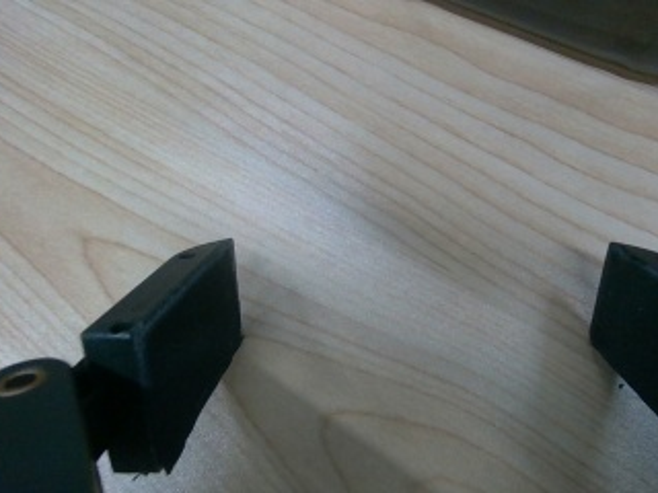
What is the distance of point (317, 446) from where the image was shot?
9.1 cm

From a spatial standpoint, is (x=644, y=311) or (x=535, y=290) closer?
(x=644, y=311)

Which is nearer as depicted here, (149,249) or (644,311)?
(644,311)

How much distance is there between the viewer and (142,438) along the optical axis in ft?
0.216

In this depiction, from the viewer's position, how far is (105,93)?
0.144 metres

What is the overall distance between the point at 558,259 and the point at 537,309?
15 mm

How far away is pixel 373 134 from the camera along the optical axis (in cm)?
12.8

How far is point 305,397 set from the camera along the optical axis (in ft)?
0.314

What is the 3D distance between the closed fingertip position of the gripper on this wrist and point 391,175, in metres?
0.027

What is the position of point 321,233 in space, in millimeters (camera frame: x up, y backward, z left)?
(3, -114, 2)

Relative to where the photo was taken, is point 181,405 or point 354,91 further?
point 354,91

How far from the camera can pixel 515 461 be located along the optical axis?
0.086 meters

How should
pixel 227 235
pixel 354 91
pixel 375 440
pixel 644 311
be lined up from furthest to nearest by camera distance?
pixel 354 91 → pixel 227 235 → pixel 375 440 → pixel 644 311

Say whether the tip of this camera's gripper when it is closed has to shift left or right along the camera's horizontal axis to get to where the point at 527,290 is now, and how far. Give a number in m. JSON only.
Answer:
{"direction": "right", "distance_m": 0.027}

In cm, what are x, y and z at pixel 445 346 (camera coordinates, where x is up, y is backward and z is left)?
(-2.2, -9.8, -2.6)

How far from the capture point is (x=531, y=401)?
0.090m

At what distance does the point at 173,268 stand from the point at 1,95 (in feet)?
0.367

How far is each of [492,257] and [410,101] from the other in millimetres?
55

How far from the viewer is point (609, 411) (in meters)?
0.088

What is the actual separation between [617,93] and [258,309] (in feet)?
0.403

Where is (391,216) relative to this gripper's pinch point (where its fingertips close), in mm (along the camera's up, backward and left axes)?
(14, -3, 3)

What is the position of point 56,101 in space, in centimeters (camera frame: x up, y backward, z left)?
(4.4, -14.4, 8.3)

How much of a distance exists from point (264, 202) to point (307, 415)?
0.181ft

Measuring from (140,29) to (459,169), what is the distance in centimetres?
11.8

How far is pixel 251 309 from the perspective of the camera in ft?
0.349

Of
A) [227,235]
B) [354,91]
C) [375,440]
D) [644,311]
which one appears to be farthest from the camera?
[354,91]

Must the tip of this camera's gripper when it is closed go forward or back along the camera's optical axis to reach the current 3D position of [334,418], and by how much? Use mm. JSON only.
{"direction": "back", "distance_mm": 18}
